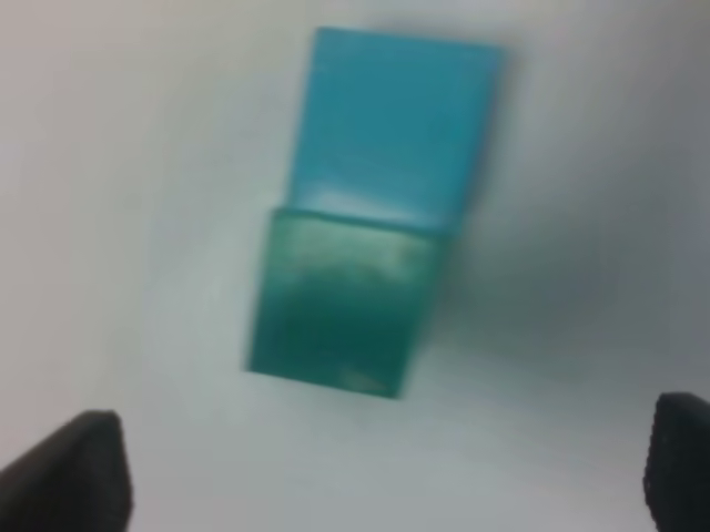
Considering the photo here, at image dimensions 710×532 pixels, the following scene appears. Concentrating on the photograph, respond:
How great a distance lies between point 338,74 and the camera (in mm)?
150

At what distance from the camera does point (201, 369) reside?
0.200 m

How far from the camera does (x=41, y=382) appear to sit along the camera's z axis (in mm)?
213

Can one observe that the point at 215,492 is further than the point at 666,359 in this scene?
Yes

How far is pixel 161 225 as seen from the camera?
0.197m

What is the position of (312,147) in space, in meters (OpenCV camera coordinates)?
(-0.010, -0.027, 0.154)

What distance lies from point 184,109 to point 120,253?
4.8 centimetres

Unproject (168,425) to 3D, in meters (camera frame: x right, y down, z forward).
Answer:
(-0.057, 0.047, 0.204)

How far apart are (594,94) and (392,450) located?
0.107 m

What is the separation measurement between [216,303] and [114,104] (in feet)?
0.208

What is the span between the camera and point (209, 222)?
0.632ft

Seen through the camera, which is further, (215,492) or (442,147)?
(215,492)

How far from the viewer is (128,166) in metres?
0.197

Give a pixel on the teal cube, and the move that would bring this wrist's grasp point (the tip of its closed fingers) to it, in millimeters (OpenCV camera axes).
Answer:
(338,305), offset (-7, -21, 36)

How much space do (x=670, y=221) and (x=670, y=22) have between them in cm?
4.7

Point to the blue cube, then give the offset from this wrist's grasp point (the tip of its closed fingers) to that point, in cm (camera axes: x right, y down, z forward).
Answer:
[395, 118], offset (0.6, -6.3, 2.9)

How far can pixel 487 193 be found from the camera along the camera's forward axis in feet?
0.570

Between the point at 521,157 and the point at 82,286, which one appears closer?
the point at 521,157

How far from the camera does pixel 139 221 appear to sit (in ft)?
0.654
